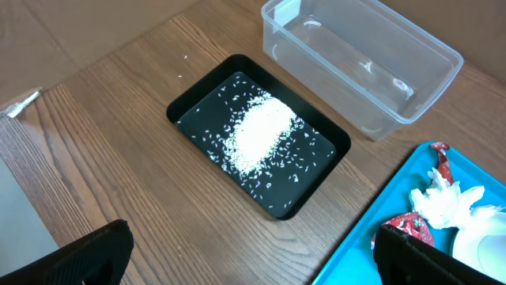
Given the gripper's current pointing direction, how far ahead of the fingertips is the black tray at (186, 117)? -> 363 millimeters
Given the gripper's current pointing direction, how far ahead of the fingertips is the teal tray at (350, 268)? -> 186 millimeters
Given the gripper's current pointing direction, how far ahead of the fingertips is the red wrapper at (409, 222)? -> 223 millimeters
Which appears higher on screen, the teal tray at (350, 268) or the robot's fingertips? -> the robot's fingertips
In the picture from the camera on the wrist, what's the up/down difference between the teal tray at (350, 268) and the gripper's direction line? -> down: 260 millimeters
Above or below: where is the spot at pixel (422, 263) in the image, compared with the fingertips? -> below
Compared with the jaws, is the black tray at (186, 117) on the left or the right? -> left
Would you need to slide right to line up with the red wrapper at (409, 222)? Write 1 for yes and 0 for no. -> 1
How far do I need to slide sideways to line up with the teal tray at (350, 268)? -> right: 143 millimeters
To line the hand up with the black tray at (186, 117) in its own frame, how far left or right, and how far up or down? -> left: 120 millimeters; down: 90 millimeters
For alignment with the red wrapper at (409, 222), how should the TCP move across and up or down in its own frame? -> right: 236 millimeters; down: 206 millimeters
